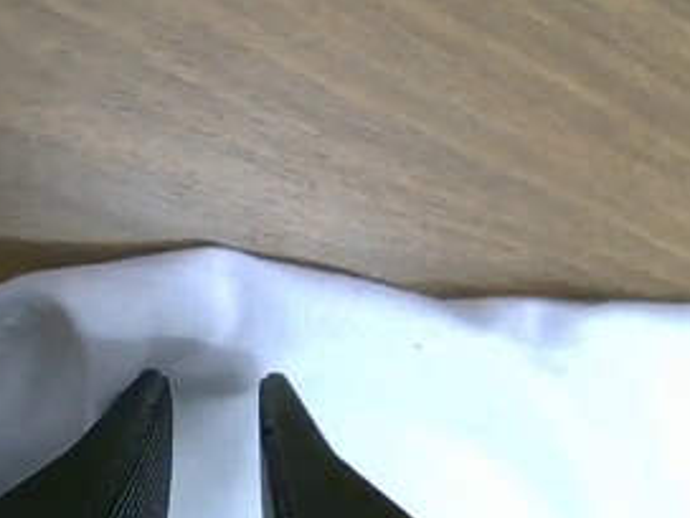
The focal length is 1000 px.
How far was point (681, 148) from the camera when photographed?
8.39 inches

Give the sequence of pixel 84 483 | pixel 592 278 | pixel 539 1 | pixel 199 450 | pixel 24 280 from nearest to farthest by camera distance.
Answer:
pixel 84 483
pixel 24 280
pixel 199 450
pixel 539 1
pixel 592 278

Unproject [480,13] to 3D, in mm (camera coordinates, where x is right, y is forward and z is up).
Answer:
(23, 174, 42)

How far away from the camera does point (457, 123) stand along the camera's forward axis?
0.18 m

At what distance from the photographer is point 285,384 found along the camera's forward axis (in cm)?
13.7

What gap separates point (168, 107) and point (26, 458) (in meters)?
0.06

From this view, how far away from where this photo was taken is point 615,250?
0.682 ft

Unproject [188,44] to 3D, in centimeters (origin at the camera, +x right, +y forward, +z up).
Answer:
(-2.3, 14.4, 3.1)

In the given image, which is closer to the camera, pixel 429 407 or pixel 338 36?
pixel 338 36

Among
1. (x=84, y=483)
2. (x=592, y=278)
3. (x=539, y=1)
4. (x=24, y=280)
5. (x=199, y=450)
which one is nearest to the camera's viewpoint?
(x=84, y=483)

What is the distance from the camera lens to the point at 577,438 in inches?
8.15

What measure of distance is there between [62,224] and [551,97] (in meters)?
0.10

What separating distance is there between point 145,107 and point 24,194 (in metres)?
0.02

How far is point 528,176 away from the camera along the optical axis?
18.9 cm

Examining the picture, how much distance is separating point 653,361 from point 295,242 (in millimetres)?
95

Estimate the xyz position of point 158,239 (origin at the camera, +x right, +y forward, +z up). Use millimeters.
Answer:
(-28, 148, 3)

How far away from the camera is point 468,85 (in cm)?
17.6

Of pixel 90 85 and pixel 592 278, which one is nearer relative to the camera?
pixel 90 85

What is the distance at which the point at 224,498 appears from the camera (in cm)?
16.1

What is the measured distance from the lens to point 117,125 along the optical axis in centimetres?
14.0

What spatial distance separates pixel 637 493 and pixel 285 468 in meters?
0.14

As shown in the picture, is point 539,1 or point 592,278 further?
point 592,278
